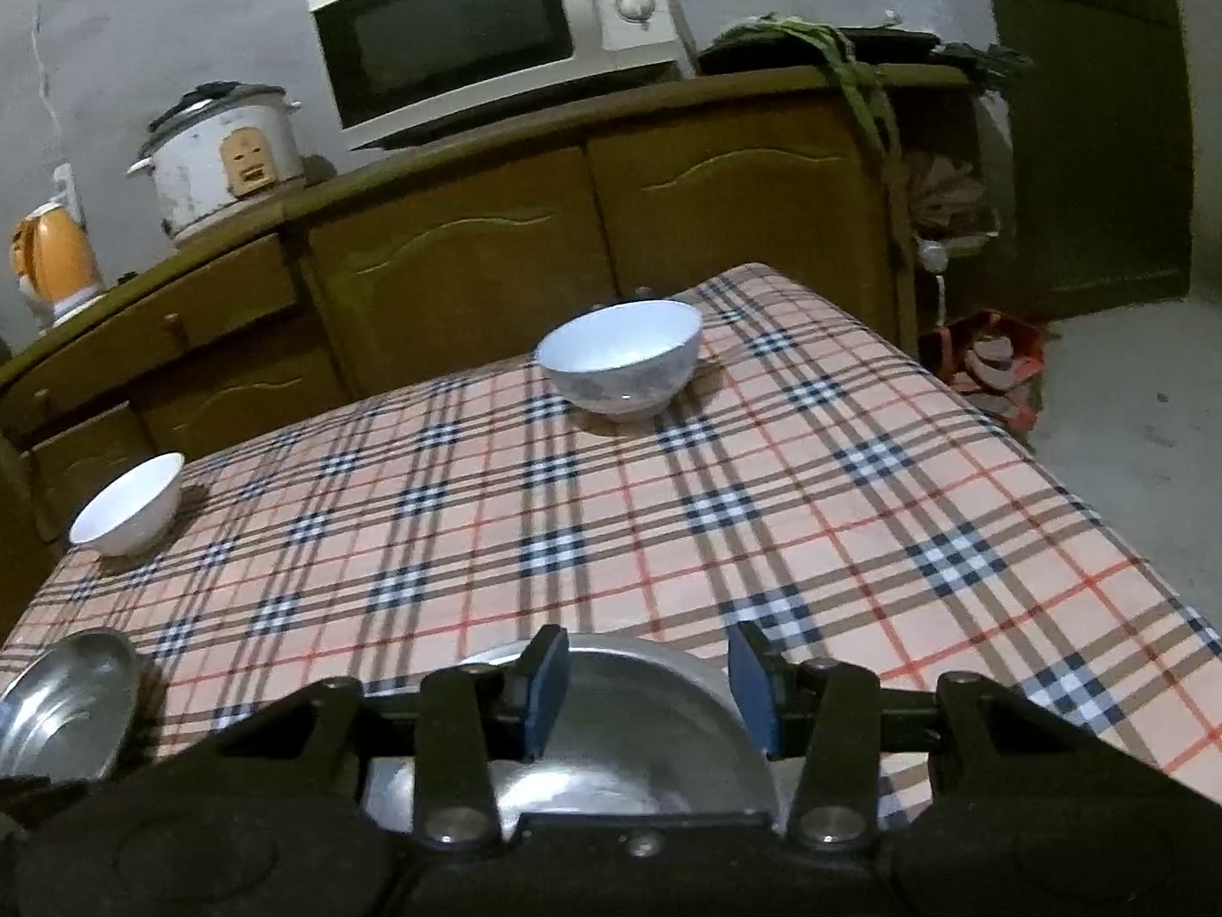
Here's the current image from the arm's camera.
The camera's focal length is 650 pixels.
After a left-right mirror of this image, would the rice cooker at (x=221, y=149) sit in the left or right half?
Right

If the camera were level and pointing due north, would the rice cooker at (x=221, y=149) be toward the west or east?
West

